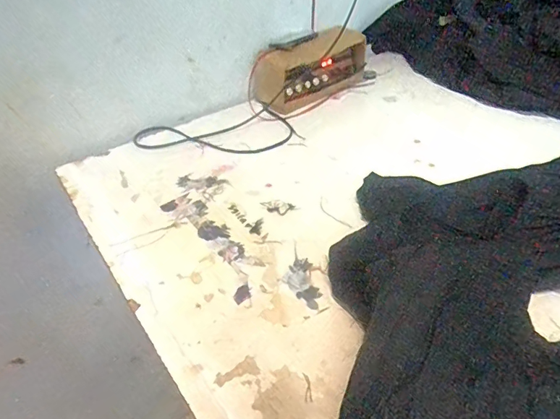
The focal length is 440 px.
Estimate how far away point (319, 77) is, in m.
0.664
